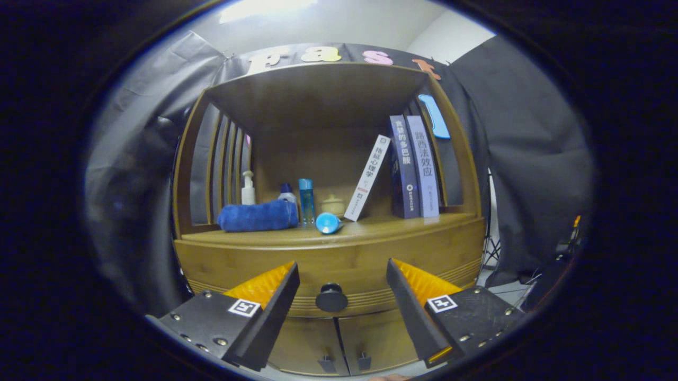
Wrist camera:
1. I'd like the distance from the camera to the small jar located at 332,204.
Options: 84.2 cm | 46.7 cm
46.7 cm
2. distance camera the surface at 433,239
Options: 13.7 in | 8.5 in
8.5 in
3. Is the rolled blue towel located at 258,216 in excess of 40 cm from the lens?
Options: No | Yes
No
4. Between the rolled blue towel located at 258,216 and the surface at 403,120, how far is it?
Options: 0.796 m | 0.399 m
0.399 m
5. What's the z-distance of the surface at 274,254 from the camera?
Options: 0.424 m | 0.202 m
0.202 m
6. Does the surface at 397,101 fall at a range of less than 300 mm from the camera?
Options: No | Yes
No
